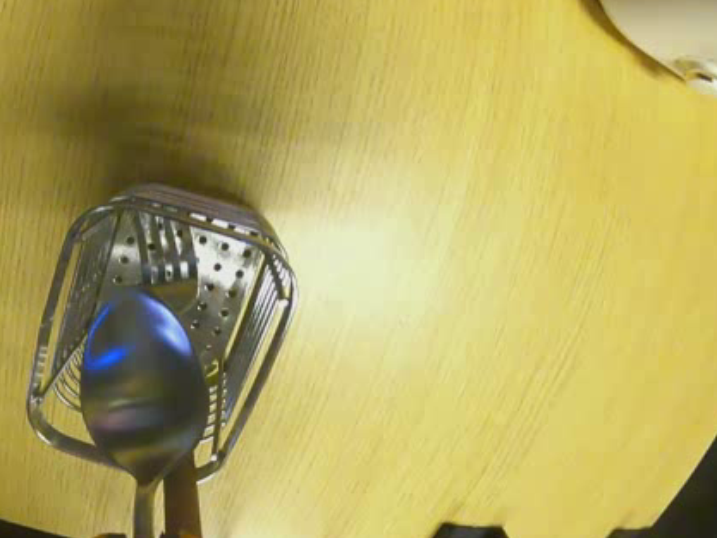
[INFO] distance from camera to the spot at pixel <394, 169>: 27.0 centimetres.
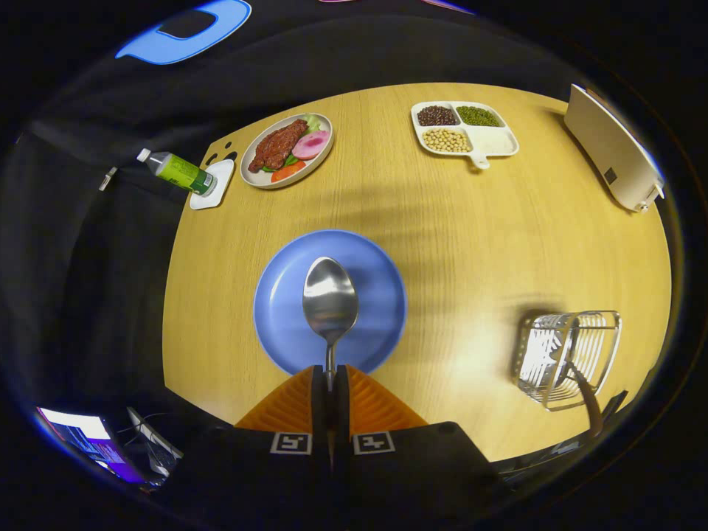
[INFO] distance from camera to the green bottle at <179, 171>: 37.9 centimetres.
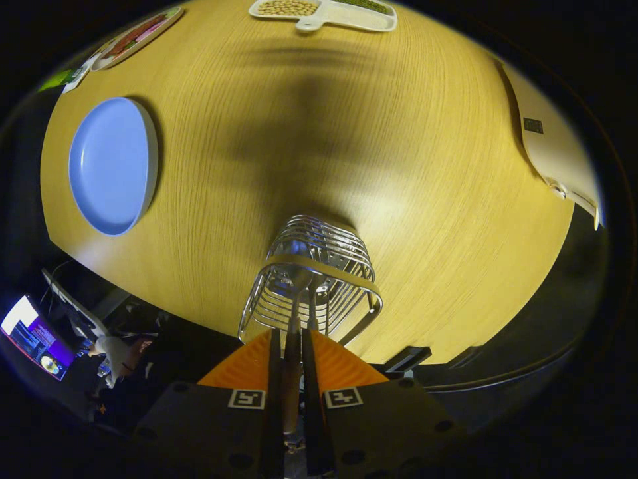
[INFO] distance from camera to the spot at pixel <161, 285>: 26.8 centimetres.
